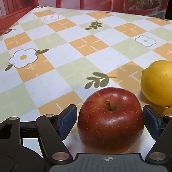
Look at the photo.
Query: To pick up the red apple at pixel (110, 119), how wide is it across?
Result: 5.3 centimeters
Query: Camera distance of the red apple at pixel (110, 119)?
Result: 11.7 centimeters
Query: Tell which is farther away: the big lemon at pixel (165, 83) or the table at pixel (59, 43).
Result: the table
